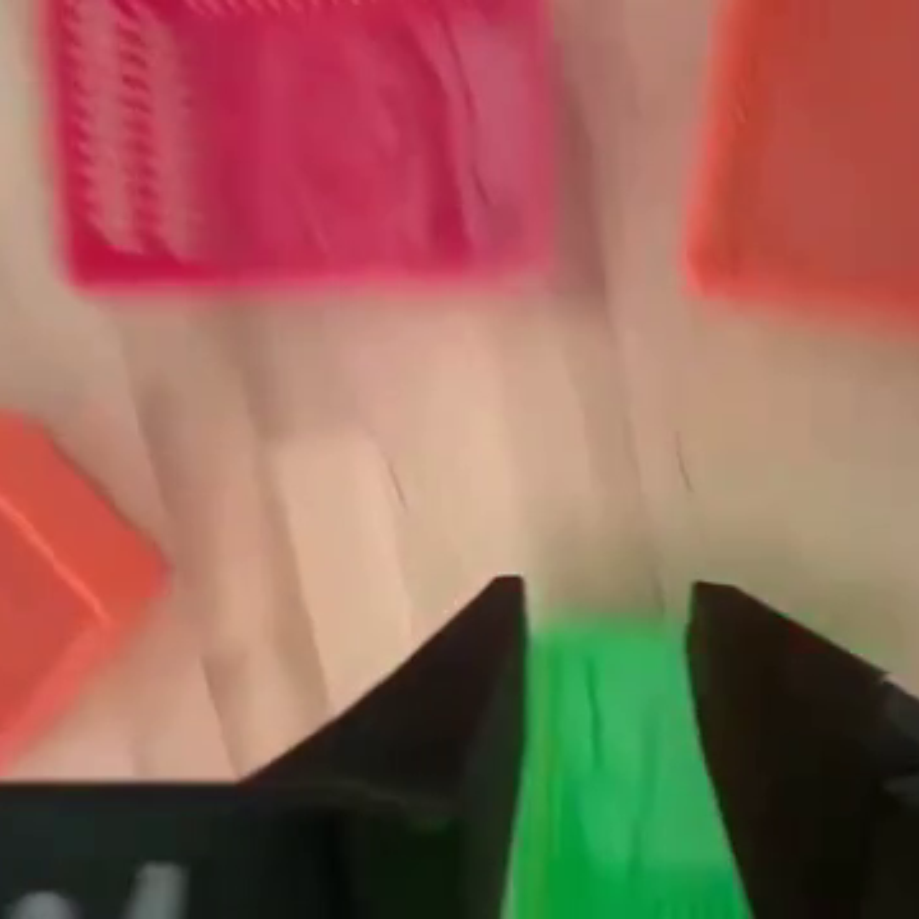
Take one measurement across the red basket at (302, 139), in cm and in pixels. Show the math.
Physical size ≈ 15.4 cm
Edge pixels: (57, 142), (552, 142)
Size in pixels = 552 − 57 = 495 px
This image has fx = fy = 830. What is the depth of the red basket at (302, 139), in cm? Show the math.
Depth = focal length × physical size / size in pixels = 830 × 15.4 / 495 = 25.8 cm
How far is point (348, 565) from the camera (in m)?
0.309
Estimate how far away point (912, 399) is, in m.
0.262
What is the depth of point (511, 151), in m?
0.274
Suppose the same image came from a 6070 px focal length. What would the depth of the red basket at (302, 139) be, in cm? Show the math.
Depth = focal length × physical size / size in pixels = 6070 × 15.4 / 495 = 188.8 cm
